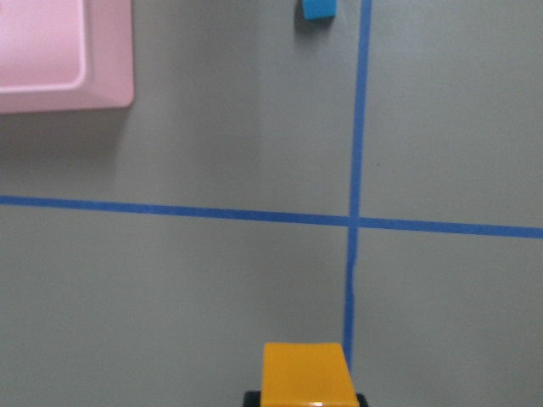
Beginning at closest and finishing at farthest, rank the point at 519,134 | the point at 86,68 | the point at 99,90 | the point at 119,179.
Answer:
the point at 86,68 < the point at 99,90 < the point at 519,134 < the point at 119,179

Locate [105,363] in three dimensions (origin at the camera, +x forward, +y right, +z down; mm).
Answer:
(418, -178, 172)

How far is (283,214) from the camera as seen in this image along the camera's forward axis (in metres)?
0.392

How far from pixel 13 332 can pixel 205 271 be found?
0.753 ft

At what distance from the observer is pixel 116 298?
41.5 centimetres

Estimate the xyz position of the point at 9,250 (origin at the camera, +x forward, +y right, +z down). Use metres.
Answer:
(0.429, -0.289, 0.053)

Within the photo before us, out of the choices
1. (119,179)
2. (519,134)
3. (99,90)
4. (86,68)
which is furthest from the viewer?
(119,179)

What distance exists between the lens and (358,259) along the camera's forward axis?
383mm

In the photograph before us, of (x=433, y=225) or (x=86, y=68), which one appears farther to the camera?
(x=433, y=225)

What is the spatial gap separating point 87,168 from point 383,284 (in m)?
0.327

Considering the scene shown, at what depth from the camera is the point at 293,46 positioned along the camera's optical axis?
0.387 metres

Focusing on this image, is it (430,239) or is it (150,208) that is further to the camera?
(150,208)

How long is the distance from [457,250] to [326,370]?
0.914 feet

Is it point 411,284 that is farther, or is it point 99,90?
point 411,284

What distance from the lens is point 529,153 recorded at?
1.188 ft

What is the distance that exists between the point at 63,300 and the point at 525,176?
0.482 m

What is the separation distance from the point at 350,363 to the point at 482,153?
23.8cm

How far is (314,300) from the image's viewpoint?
1.278 ft

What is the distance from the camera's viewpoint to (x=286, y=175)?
39.1 centimetres

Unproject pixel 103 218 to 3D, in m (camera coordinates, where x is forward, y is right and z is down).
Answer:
(0.416, -0.180, 0.017)

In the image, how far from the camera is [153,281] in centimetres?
41.0

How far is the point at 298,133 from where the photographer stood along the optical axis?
0.389 m

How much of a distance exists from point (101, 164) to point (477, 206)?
0.379 meters
